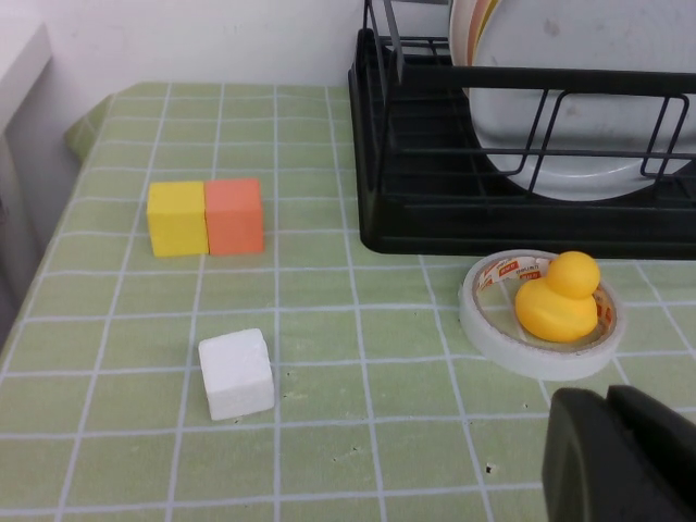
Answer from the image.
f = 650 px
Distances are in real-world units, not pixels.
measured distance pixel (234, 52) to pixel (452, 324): 16.2 in
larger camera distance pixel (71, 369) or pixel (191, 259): Pixel (191, 259)
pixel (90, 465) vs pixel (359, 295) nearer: Pixel (90, 465)
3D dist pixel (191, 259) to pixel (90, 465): 6.6 in
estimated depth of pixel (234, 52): 26.8 in
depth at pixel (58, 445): 13.4 in
